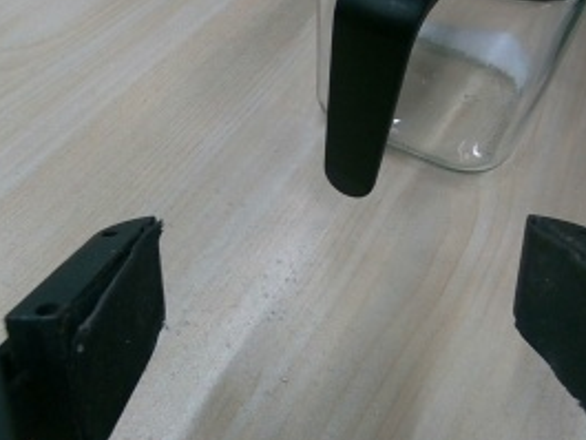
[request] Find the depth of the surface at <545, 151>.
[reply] 171 millimeters
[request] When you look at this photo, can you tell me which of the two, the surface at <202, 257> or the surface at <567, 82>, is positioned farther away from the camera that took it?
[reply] the surface at <567, 82>
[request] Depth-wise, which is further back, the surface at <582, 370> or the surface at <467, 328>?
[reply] the surface at <467, 328>
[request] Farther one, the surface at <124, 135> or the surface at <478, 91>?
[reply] the surface at <124, 135>
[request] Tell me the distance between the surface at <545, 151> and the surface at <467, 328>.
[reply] 77 millimeters
